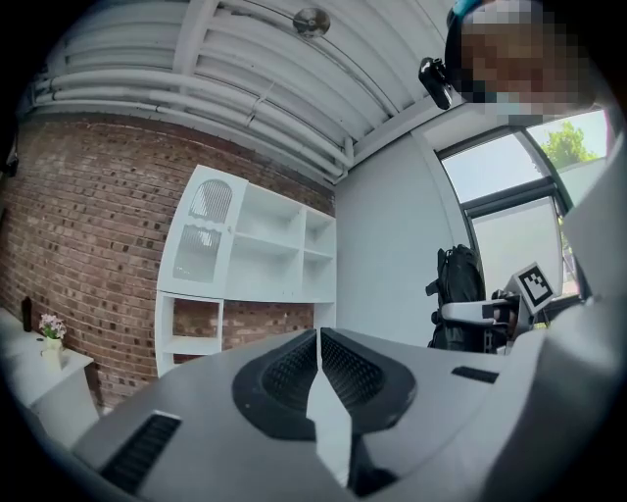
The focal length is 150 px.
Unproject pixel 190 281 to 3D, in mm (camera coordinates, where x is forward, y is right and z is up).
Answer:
(506, -519, -124)

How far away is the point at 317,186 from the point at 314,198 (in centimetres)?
19.1

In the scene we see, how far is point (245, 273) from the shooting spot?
2.890 ft

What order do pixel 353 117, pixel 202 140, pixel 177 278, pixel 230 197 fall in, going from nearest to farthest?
pixel 177 278 → pixel 230 197 → pixel 202 140 → pixel 353 117

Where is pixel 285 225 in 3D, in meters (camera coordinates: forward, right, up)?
(1.129, -0.228, 0.204)

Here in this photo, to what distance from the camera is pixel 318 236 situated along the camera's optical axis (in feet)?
4.09

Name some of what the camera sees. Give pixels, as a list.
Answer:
- brick wall [89, 217]
- umbrella [459, 295]

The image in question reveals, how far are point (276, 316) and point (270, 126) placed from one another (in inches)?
59.52

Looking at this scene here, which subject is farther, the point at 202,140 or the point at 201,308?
the point at 202,140

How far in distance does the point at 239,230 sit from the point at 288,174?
832mm

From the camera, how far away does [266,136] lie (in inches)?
40.08

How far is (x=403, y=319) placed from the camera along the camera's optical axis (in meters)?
0.86

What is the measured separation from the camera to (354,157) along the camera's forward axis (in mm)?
1385

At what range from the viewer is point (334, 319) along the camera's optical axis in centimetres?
94.8

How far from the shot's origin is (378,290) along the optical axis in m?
1.05

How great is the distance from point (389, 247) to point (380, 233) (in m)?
0.15

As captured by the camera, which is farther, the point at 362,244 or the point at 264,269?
the point at 362,244

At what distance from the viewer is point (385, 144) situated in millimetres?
1188
